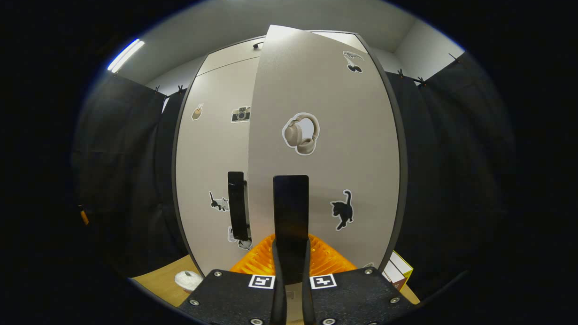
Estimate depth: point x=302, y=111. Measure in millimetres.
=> Point x=302, y=111 sits about 165 mm away.
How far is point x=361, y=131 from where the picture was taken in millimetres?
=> It's 161 mm away.
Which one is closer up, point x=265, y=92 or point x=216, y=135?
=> Point x=265, y=92, it seems.
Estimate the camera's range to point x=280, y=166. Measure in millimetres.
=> Around 161 mm.
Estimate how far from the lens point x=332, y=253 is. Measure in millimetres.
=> 102 mm.
